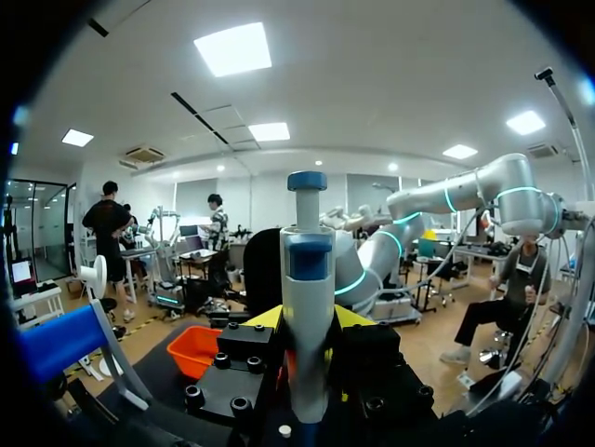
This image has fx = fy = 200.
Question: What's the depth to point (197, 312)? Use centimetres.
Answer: 213.5

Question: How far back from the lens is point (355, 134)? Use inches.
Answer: 117.1

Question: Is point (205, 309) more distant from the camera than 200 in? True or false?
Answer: false

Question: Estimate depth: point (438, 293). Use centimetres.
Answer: 254.7

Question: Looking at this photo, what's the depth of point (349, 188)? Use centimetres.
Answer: 525.0

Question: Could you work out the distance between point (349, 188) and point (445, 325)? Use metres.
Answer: 4.262

